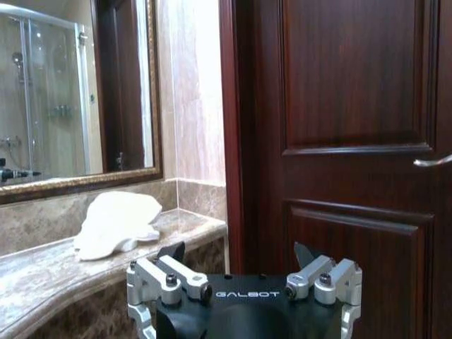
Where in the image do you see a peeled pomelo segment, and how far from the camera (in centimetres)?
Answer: I can't tell, because I don't see any peeled pomelo segment.
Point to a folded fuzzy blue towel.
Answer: I can't answer that: there isn't a folded fuzzy blue towel in the photo.
